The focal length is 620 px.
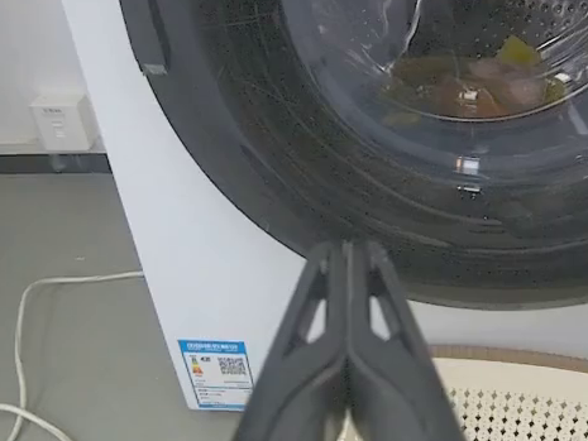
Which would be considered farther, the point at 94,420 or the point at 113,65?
the point at 94,420

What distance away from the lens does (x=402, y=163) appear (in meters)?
0.48

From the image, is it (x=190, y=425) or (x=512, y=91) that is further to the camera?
(x=190, y=425)

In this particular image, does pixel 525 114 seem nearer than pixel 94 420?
Yes

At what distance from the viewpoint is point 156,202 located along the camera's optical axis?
53.1 cm

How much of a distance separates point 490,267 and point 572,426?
221 millimetres

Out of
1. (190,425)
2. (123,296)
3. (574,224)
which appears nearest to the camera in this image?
(574,224)

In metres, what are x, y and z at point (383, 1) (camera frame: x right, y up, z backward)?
(0.065, 0.158, -0.443)

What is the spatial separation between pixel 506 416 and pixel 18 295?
2.374 ft

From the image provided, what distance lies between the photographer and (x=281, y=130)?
17.76 inches

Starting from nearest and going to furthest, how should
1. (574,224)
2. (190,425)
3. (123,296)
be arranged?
(574,224) → (190,425) → (123,296)

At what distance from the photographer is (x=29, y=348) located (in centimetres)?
86.3

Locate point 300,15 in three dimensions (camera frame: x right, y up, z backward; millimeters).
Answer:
(5, 145, -440)

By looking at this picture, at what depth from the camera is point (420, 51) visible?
1.511ft

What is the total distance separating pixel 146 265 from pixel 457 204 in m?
0.28

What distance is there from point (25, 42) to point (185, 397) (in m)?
0.73

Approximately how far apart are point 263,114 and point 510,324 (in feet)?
0.97

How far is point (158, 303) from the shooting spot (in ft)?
1.98

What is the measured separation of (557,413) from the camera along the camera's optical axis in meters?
0.57

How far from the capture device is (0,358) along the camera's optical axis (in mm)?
857

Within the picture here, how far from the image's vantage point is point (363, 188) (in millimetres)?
470

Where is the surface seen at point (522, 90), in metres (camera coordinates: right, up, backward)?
(0.176, 0.100, -0.461)

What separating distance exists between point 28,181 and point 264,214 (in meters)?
0.91
